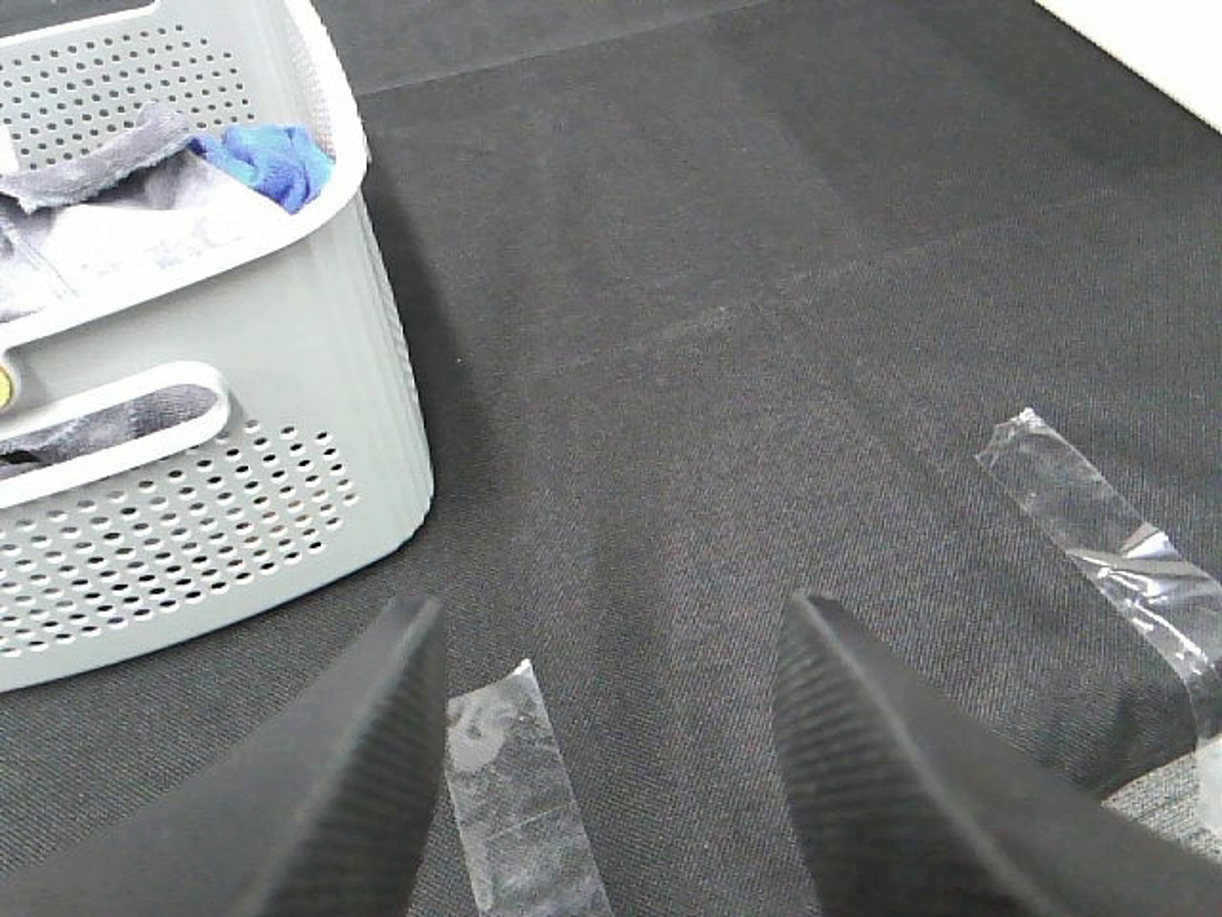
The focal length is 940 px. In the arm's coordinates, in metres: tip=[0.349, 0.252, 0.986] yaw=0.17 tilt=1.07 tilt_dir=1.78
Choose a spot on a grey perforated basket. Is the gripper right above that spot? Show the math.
Grey perforated basket: pixel (155, 543)
Spot straight below the gripper: below the picture
Error right in the picture: about -0.181 m
Error up in the picture: about 0.144 m
Picture right, in the arm's axes = (cos(yaw), sin(yaw)) = (cos(0.17), sin(0.17)) = (0.986, 0.169)
Picture up, in the arm's axes = (-sin(yaw), cos(yaw)) = (-0.169, 0.986)
Move = error right * picture right + error up * picture up = -0.181 * (0.986, 0.169) + 0.144 * (-0.169, 0.986) = (-0.203, 0.111) m
New position = tip + move = (0.349, 0.252) + (-0.203, 0.111) = (0.146, 0.363) m
Length of the move = sqrt((-0.203)^2 + 0.111^2) = 0.231 m
Lined up (within 0.02 m)? 0.231 >= 0.02, so no
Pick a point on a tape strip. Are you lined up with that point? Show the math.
Tape strip: pixel (527, 851)
Spot straight below the gripper: below the picture
Error right in the picture: about -0.043 m
Error up in the picture: about 0.052 m
Picture right, in the arm's axes = (cos(yaw), sin(yaw)) = (cos(0.17), sin(0.17)) = (0.986, 0.169)
Picture up, in the arm's axes = (-sin(yaw), cos(yaw)) = (-0.169, 0.986)
Move = error right * picture right + error up * picture up = -0.043 * (0.986, 0.169) + 0.052 * (-0.169, 0.986) = (-0.051, 0.044) m
New position = tip + move = (0.349, 0.252) + (-0.051, 0.044) = (0.298, 0.296) m
Length of the move = sqrt((-0.051)^2 + 0.044^2) = 0.067 m
Lined up (within 0.02 m)? 0.067 >= 0.02, so no
